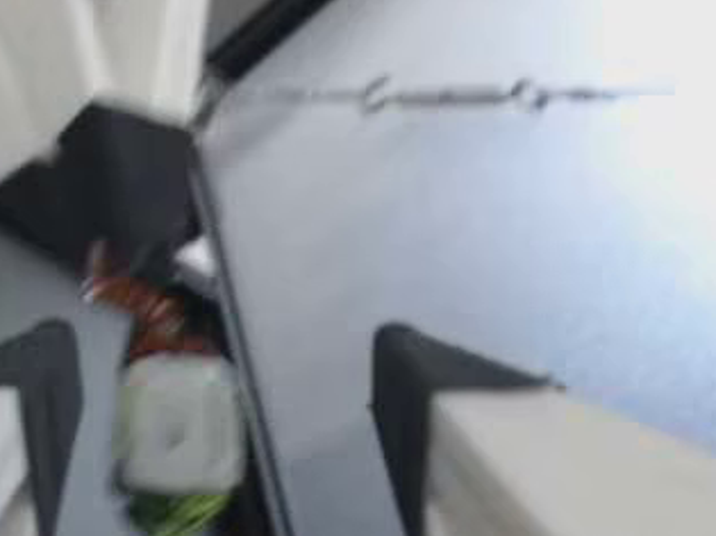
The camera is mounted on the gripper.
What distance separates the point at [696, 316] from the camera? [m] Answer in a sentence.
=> Measured from the camera, the point at [696, 316] is 0.58 meters away.
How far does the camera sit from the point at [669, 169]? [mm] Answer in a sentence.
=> Along the camera's viewing axis, the point at [669, 169] is 630 millimeters out.
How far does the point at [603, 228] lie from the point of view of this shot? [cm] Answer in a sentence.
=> The point at [603, 228] is at a depth of 64 centimeters.
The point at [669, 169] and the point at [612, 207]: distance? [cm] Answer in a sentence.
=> distance from the point at [669, 169] to the point at [612, 207] is roughly 3 centimeters
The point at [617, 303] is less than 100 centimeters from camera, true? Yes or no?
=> yes
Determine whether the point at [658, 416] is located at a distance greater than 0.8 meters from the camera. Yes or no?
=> no
